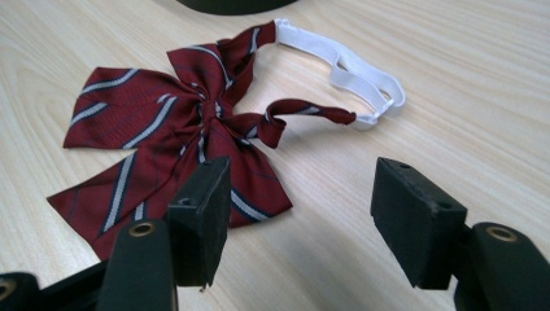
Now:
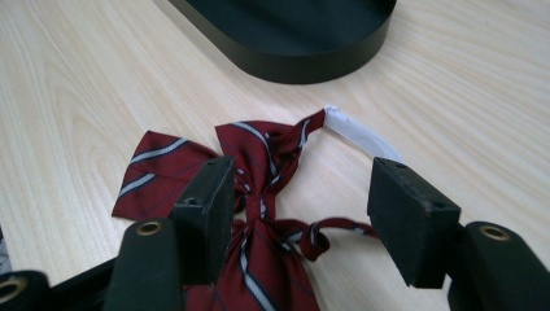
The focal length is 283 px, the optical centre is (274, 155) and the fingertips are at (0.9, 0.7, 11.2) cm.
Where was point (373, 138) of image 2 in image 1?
[326, 43]
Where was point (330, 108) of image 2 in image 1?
[280, 21]
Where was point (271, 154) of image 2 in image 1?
[225, 66]
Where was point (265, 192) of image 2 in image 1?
[220, 96]
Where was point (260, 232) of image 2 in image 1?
[216, 128]
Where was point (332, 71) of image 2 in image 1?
out of view
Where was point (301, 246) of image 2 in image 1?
[259, 136]
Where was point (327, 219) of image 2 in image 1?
[281, 100]
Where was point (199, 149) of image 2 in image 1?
[152, 75]
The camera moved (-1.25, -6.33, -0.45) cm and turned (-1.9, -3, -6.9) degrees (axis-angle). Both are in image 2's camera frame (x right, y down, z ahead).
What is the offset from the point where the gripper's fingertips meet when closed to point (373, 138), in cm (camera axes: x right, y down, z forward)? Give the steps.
Same point in image 1: (326, 43)
Lens distortion: small
With the camera's turn undone = (326, 43) rotated by (1.9, 3, 6.9) degrees = (356, 39)
Shift in y = 39 - 138 = -99 px
Pixels from centre = 39 - 155 = -116 px
Depth = (focal length * move down - pixels from centre * move ahead) / shift = (283 * (-6.33) - (-116) * (-0.45)) / (-99) = (-1791.39 - 52.2) / (-99) = -1843.59 / (-99) = 18.6 cm
Right of the camera = (x - centre x) * depth / focal length = (373 - 274) * 18.6 / 283 = 6.5 cm
Down from the camera = (y - centre y) * depth / focal length = (138 - 155) * 18.6 / 283 = -1.1 cm
Offset = (right, down, depth) - fingertips = (6.5, -1.1, 18.6) - (0.9, 0.7, 11.2) = (5.6, -1.8, 7.4) cm
Between the fingers? no
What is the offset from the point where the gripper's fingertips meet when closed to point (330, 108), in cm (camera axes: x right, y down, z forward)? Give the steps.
Same point in image 1: (280, 21)
Lens distortion: small
With the camera's turn undone = (280, 21) rotated by (1.9, 3, 6.9) degrees = (312, 11)
Shift in y = 11 - 108 = -97 px
Pixels from centre = 11 - 155 = -144 px
Depth = (focal length * move down - pixels from centre * move ahead) / shift = (283 * (-6.33) - (-144) * (-0.45)) / (-97) = (-1791.39 - 64.8) / (-97) = -1856.19 / (-97) = 19.1 cm
Right of the camera = (x - centre x) * depth / focal length = (330 - 274) * 19.1 / 283 = 3.8 cm
Down from the camera = (y - centre y) * depth / focal length = (108 - 155) * 19.1 / 283 = -3.2 cm
Offset = (right, down, depth) - fingertips = (3.8, -3.2, 19.1) - (0.9, 0.7, 11.2) = (2.9, -3.9, 7.9) cm
Between the fingers? no
